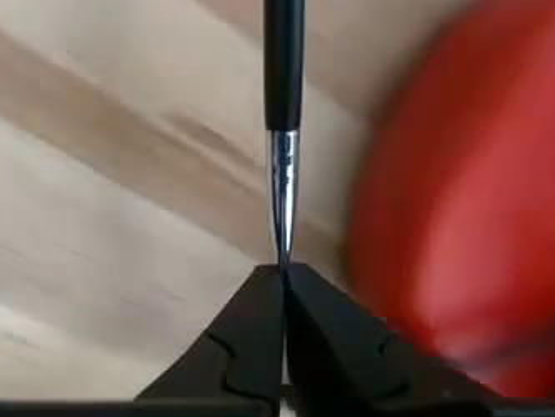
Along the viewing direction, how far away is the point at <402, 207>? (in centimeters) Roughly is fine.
12 centimeters
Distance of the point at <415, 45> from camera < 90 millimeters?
no
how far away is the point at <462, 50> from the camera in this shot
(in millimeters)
112 millimeters
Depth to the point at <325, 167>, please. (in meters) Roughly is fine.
0.14 meters
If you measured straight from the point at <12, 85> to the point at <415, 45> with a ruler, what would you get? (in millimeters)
89 millimeters
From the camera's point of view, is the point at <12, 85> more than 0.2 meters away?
no
